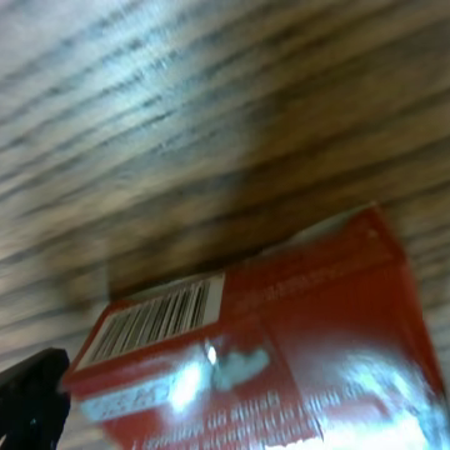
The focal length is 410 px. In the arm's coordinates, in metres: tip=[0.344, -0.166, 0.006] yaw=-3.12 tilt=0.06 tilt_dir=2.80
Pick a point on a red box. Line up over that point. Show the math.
Red box: pixel (271, 355)
Spot straight below the gripper: (258, 372)
Error right in the image ≈ 0.002 m
Error up in the image ≈ 0.018 m
Image right, in the arm's axes = (cos(yaw), sin(yaw)) = (cos(-3.12), sin(-3.12)) = (-1.000, -0.022)
Image up, in the arm's axes = (-sin(yaw), cos(yaw)) = (0.022, -1.000)
Move = error right × image right + error up × image up = 0.002 × (-1.000, -0.022) + 0.018 × (0.022, -1.000) = (-0.002, -0.018) m
Target = tip + move = (0.344, -0.166) + (-0.002, -0.018) = (0.342, -0.184) m
Length of the move = √((-0.002)² + (-0.018)²) = 0.018 m
Lined up before the move (within 0.02 m)? 0.018 < 0.02, so yes
